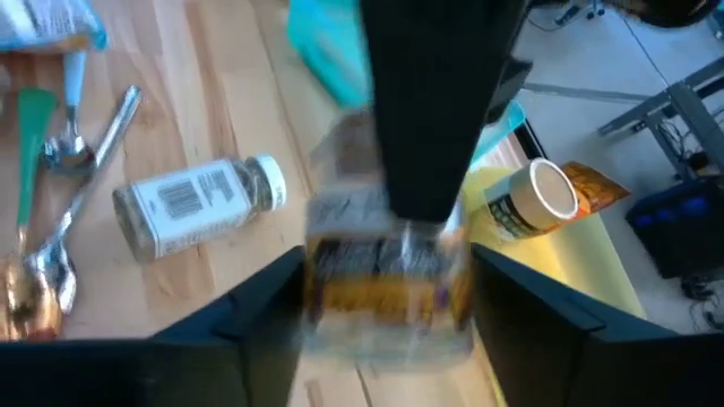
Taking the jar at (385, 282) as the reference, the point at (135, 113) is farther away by 23.1 cm.
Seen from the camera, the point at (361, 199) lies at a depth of 7.8 cm.
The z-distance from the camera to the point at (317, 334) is 8.1 cm.
